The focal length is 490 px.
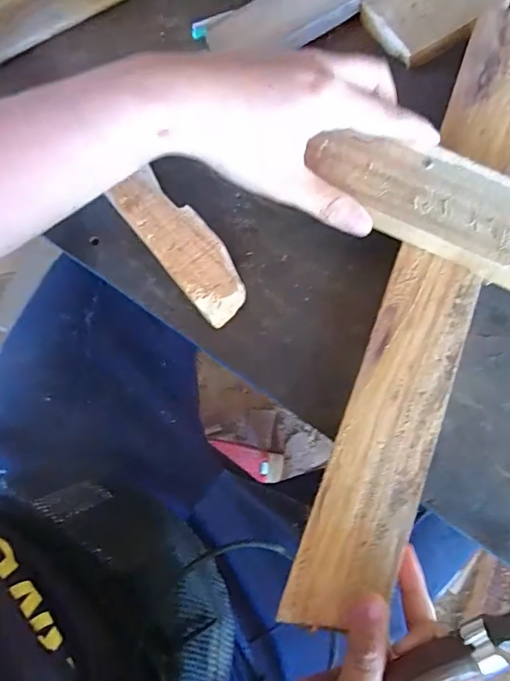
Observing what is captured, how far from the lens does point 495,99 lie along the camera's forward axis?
35.6cm

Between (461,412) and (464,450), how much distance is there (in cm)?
2.6

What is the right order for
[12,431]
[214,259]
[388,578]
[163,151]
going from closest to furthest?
1. [388,578]
2. [163,151]
3. [214,259]
4. [12,431]

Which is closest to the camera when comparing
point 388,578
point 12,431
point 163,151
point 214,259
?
point 388,578

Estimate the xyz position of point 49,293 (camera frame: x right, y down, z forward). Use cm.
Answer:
(-21.8, -4.7, 58.6)

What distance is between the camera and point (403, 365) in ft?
0.99

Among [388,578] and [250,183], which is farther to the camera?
[250,183]

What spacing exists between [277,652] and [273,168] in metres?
0.38

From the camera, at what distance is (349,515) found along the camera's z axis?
274 mm

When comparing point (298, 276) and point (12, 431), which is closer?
point (298, 276)

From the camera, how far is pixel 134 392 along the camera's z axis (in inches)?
20.95

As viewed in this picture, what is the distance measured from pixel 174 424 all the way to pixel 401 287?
29.6 centimetres

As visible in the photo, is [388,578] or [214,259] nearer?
[388,578]

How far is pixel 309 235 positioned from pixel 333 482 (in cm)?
18.8

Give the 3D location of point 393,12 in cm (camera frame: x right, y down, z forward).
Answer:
(12.1, -27.1, 41.4)

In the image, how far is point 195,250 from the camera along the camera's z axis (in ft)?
1.17

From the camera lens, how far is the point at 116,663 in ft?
0.96

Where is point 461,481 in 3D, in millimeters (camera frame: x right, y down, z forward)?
(138, 94, 298)

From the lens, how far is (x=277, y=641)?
15.96 inches

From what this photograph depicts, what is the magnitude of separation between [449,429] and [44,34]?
458 millimetres

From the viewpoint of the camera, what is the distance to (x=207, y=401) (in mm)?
1066

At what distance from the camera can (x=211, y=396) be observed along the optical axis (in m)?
1.07

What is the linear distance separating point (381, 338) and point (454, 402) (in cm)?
6.9
